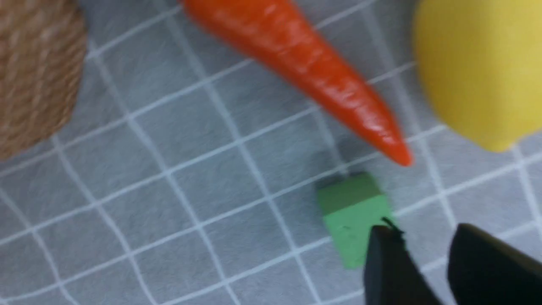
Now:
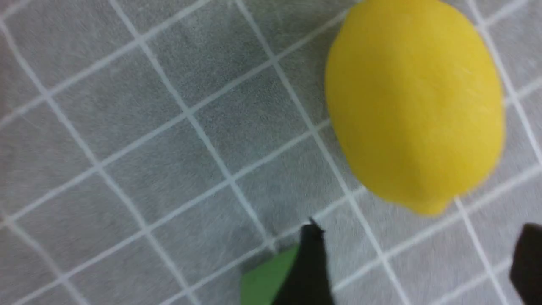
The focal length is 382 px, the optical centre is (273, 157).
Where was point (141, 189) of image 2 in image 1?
[238, 105]
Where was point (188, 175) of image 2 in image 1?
[280, 98]
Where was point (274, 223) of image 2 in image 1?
[347, 151]
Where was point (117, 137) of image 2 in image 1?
[224, 57]
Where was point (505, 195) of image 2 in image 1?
out of view
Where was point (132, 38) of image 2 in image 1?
out of view
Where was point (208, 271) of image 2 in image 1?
[286, 184]
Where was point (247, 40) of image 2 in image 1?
out of view
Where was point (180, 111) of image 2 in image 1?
hidden
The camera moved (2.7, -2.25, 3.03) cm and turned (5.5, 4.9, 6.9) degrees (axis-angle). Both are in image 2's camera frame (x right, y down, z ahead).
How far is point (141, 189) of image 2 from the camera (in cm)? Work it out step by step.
In image 1: (238, 105)
Lens distortion: small
Corrected for the turn = (238, 105) rotated by (-5.5, -4.9, -6.9) degrees = (201, 148)
Parallax in x = 201 - 141 = 60 px
Pixels from centre = 201 - 273 = -72 px
Depth = (focal length * move right - pixels from centre * move ahead) / parallax = (382 * 2.7 - (-72) * 3.03) / 60 = (1031.4 - (-218.16)) / 60 = 1249.56 / 60 = 20.8 cm
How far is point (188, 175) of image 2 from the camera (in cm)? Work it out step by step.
In image 1: (280, 98)
Lens distortion: small
Corrected for the turn = (280, 98) rotated by (-5.5, -4.9, -6.9) degrees = (243, 136)
Parallax in x = 243 - 188 = 55 px
Pixels from centre = 243 - 273 = -30 px
Depth = (focal length * move right - pixels from centre * move ahead) / parallax = (382 * 2.7 - (-30) * 3.03) / 55 = (1031.4 - (-90.9)) / 55 = 1122.3 / 55 = 20.4 cm
